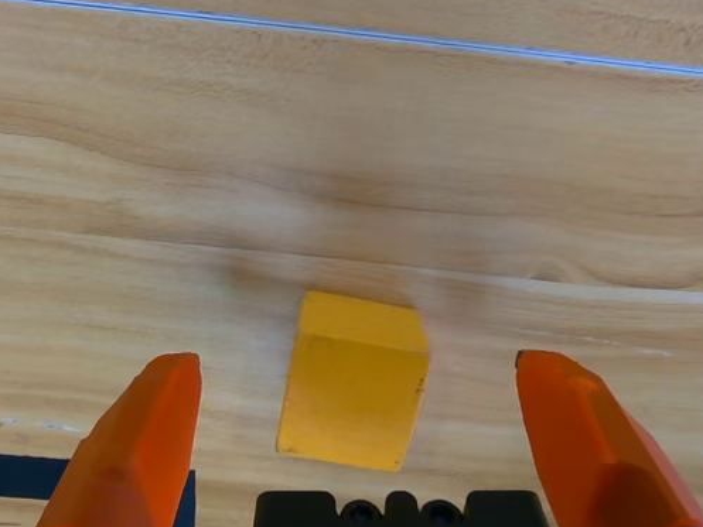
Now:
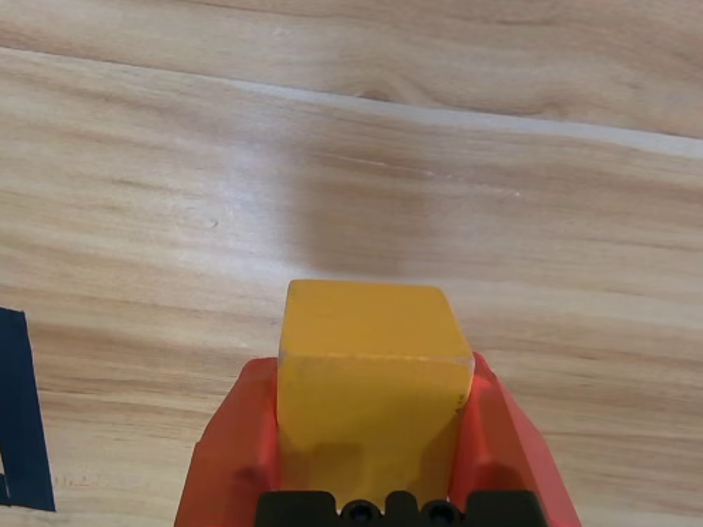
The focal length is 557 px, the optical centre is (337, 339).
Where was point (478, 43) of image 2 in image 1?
[638, 232]
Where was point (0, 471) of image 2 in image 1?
out of view
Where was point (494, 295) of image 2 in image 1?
hidden
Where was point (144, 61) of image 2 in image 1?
[339, 254]
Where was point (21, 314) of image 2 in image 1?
[192, 472]
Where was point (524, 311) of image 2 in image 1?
[669, 455]
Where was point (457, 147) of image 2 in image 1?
[614, 317]
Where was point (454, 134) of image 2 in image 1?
[612, 306]
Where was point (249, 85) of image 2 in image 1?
[431, 272]
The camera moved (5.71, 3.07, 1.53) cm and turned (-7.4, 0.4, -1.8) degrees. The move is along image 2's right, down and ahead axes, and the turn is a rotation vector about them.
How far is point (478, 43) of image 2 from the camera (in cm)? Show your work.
Same point in image 1: (638, 232)
Lens distortion: small
Corrected for the turn = (638, 232) rotated by (7.4, -0.4, 1.8) degrees = (647, 166)
Shift in x = 647 − 478 = 169 px
Pixels from centre = 647 − 337 = 310 px
Depth = (focal length × move right − pixels from centre × move ahead) / shift = (557 × 5.71 − 310 × 1.53) / 169 = (3180.47 − 474.3) / 169 = 2706.17 / 169 = 16.0 cm
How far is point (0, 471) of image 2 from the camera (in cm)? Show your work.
Same point in image 1: out of view, so can't triangulate
Estimated depth ≈ 23.9 cm
